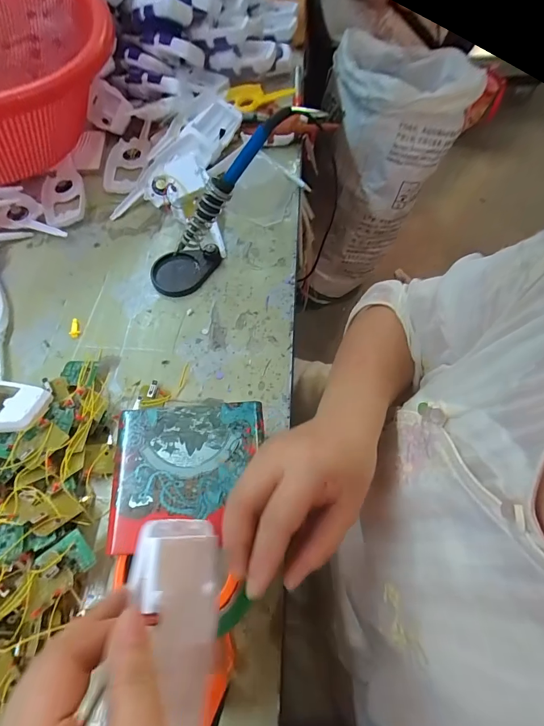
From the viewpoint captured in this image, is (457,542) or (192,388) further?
(192,388)

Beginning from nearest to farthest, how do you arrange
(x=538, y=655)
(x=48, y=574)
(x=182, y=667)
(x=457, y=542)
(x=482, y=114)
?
(x=538, y=655) → (x=182, y=667) → (x=457, y=542) → (x=48, y=574) → (x=482, y=114)

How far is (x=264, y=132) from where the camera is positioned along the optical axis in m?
0.35

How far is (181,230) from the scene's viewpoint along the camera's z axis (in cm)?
51.2

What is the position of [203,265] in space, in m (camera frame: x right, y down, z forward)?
(-0.089, -0.127, 0.478)

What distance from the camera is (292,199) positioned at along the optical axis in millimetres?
540

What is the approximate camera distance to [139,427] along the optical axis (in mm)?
295

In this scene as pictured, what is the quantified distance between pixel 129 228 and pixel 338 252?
66.8 centimetres

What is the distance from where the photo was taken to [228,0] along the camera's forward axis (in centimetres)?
62.9

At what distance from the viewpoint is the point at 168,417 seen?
29.9 centimetres

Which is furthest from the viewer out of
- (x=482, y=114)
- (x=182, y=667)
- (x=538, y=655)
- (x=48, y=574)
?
(x=482, y=114)

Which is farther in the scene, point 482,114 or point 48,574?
point 482,114

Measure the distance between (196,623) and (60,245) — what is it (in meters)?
0.49

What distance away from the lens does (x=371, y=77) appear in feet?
2.63

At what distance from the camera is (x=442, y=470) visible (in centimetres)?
25.1

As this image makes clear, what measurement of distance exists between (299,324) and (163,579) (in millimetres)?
996

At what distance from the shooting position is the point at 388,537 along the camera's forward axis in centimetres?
28.3

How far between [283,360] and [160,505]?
8.35 inches

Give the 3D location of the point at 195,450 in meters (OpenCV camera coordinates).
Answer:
(-0.060, 0.069, 0.288)

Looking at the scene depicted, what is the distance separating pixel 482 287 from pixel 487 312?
0.02 meters

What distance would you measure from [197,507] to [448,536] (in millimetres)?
172

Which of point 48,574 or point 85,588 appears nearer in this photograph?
point 48,574

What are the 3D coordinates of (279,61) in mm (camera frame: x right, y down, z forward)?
(14, -534, 649)
